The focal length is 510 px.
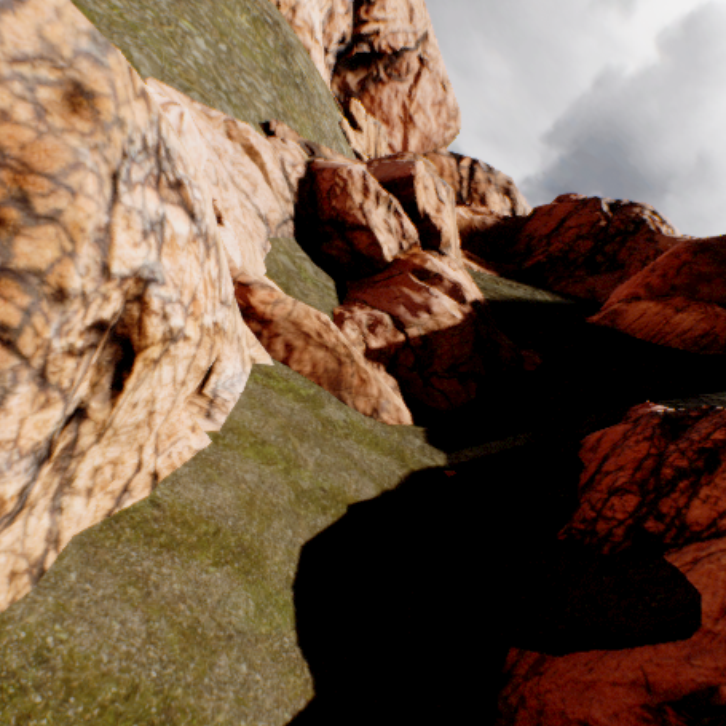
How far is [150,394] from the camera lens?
26.8 feet

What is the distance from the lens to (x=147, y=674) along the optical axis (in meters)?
7.09

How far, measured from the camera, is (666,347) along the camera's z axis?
24.8 meters

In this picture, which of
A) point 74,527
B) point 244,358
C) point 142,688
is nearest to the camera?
point 142,688

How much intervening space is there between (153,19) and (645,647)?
31122 mm

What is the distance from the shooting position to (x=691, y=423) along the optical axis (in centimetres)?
1311

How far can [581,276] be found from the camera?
43229 millimetres

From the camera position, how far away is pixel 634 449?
1295cm

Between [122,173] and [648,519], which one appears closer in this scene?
[122,173]

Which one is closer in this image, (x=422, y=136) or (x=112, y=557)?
(x=112, y=557)

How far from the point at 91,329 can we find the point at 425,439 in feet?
40.2

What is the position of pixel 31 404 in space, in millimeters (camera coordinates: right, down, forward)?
(-3757, 471, 5624)

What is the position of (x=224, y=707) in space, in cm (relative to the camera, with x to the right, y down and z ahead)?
(-206, 508, 734)

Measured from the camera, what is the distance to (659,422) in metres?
13.3

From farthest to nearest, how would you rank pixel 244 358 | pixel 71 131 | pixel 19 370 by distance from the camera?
pixel 244 358 > pixel 71 131 > pixel 19 370

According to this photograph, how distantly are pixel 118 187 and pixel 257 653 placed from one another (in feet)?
24.2

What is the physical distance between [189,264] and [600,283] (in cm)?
4091

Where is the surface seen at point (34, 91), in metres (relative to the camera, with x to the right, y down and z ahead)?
(-3.66, -3.00, 5.60)

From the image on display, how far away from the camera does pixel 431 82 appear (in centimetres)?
6954

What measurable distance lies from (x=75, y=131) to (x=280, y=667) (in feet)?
27.3

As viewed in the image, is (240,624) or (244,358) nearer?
(240,624)

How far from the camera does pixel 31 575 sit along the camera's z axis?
22.9ft

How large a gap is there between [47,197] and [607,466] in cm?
1322
